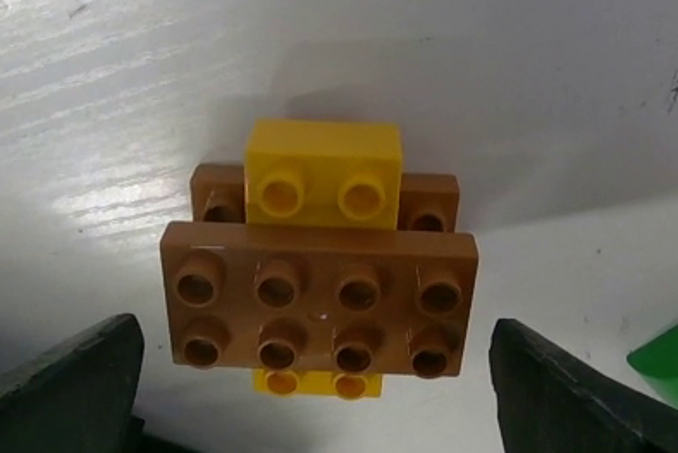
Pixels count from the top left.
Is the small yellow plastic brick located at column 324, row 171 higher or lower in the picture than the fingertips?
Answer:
The small yellow plastic brick located at column 324, row 171 is higher in the picture.
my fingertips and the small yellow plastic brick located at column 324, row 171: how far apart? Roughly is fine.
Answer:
The small yellow plastic brick located at column 324, row 171 lies roughly 4 cm from the fingertips.
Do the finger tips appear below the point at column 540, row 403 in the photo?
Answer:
No.
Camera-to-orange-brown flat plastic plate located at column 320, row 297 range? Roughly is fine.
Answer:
The camera is separated from the orange-brown flat plastic plate located at column 320, row 297 by 14 cm.
